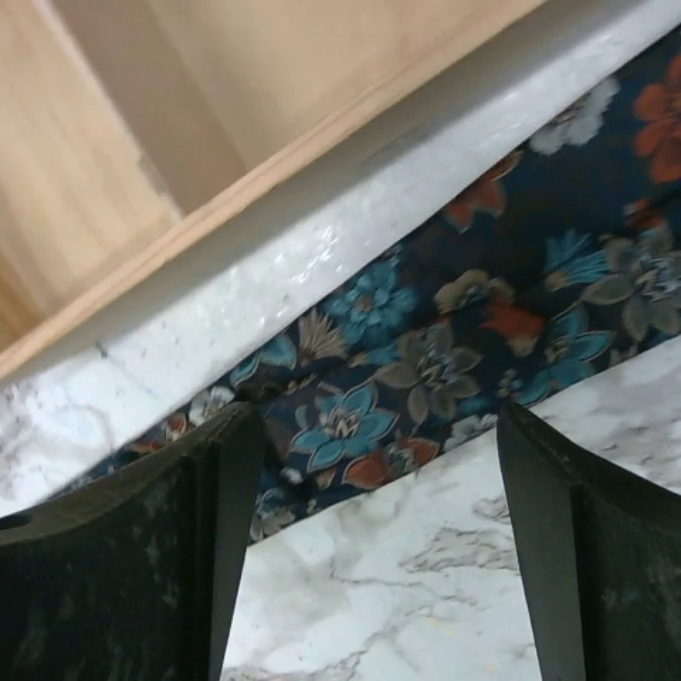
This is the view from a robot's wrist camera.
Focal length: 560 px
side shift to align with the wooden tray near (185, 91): 0.06 m left.
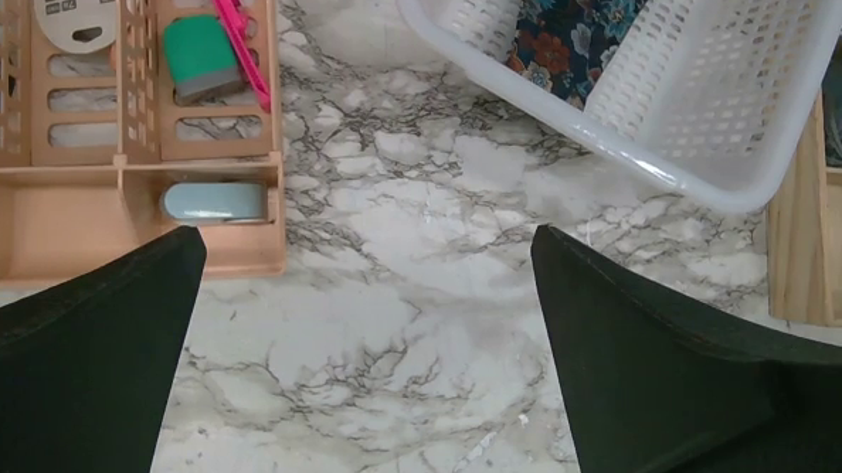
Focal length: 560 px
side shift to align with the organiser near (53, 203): 0.20 m left.
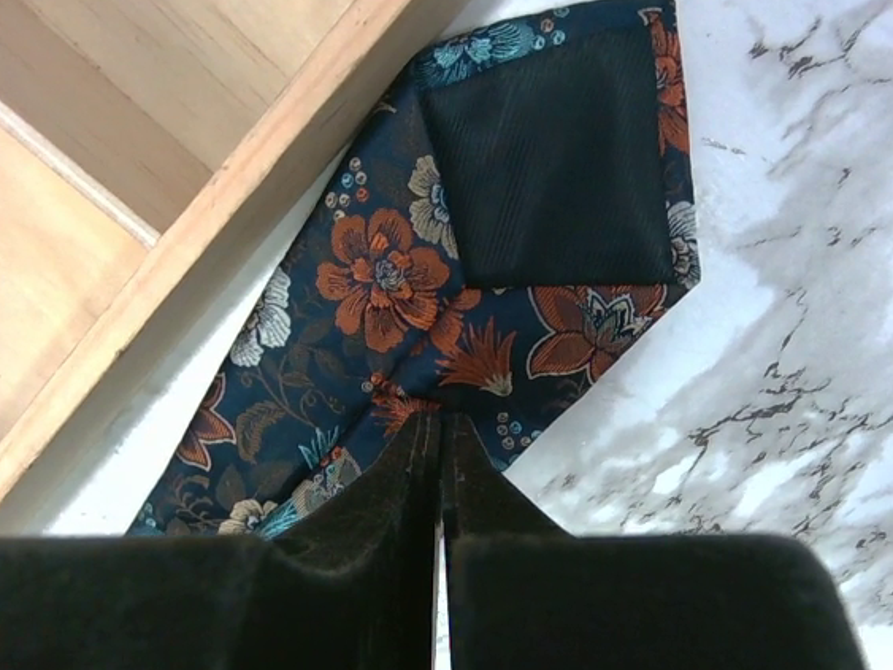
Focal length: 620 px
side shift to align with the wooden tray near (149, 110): 0.06 m left.
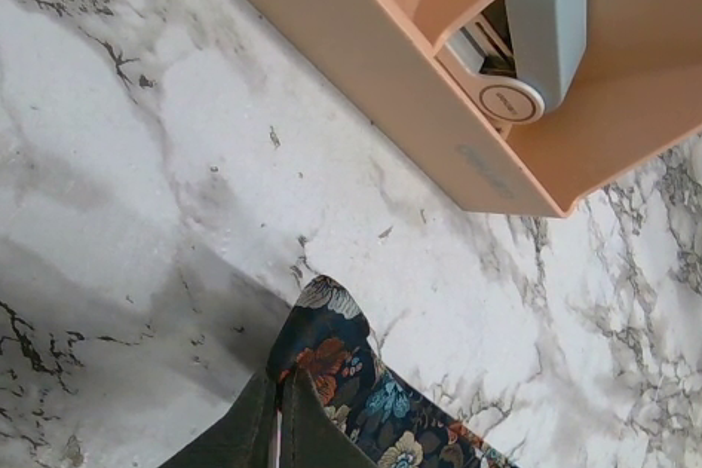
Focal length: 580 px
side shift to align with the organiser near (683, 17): 0.12 m right.
